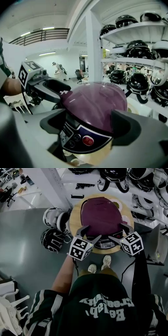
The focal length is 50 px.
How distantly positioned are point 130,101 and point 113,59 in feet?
1.852

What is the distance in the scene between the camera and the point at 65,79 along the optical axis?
4.079m

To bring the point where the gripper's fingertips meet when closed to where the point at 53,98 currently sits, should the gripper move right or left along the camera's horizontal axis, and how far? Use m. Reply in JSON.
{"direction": "left", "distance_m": 0.081}

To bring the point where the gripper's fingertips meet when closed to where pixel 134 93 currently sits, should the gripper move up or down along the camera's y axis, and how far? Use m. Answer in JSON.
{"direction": "down", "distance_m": 0.065}

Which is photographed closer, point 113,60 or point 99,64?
point 113,60

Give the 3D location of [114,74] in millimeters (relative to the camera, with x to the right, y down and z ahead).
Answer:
(553, -180, 803)

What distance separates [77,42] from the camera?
8.633 feet

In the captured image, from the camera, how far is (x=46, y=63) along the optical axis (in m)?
3.146

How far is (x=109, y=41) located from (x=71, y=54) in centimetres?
383.6

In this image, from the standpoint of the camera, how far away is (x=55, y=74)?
10.503 feet

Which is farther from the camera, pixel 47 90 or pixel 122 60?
pixel 122 60

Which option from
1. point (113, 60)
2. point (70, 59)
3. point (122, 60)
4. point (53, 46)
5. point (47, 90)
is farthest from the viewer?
point (70, 59)

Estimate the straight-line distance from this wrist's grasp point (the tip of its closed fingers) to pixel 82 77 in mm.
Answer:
3997

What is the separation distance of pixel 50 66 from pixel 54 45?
1.471 m

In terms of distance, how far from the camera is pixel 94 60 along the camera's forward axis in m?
0.827

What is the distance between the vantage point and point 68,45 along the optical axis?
2.553 meters

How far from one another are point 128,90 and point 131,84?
88 mm

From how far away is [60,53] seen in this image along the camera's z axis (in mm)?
3443

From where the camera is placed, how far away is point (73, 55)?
12.834 feet

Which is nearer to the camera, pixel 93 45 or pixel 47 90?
pixel 47 90

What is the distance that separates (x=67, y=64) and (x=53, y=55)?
4.231 feet

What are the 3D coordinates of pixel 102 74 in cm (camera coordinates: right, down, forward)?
(37.9, -19.4, 96.3)

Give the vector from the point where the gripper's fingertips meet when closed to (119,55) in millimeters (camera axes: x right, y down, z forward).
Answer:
(466, -443, 406)

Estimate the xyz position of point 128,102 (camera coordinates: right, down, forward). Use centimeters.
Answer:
(43.2, 18.0, 36.0)

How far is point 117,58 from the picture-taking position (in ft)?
1.697

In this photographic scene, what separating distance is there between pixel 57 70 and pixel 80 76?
5.544ft

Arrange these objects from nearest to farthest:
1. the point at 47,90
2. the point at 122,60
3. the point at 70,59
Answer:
the point at 47,90
the point at 122,60
the point at 70,59
